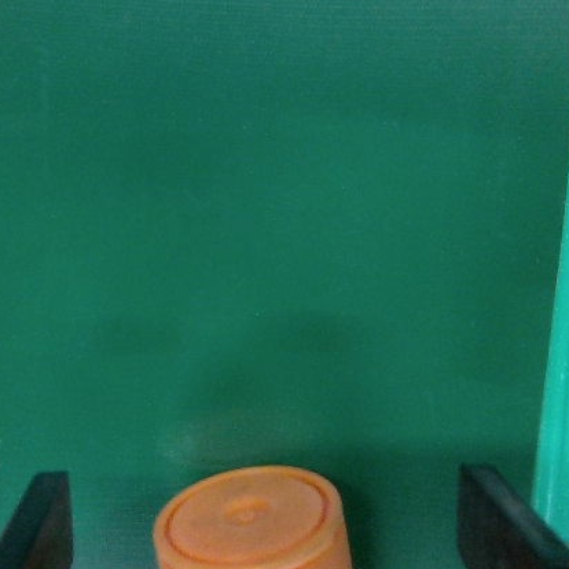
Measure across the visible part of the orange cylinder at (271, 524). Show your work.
Actual size ~ 4.6 cm
Edge pixels: (155, 524), (344, 524)
Apparent size = 344 - 155 = 189 px
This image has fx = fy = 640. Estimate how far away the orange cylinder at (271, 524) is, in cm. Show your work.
Distance from the camera = focal length * actual size / apparent size = 640 * 4.6 / 189 = 15.6 cm
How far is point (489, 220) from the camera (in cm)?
16.0
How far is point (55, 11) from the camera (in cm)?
15.8
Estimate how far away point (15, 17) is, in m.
0.159
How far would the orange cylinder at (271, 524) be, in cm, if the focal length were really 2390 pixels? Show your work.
Distance from the camera = focal length * actual size / apparent size = 2390 * 4.6 / 189 = 58.2 cm
